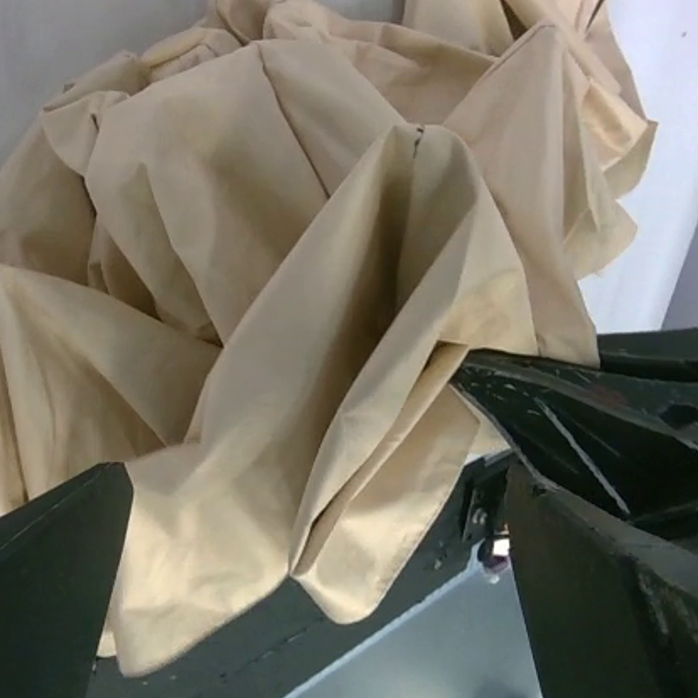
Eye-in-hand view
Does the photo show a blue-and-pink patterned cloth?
No.
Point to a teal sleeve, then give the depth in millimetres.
Not visible.
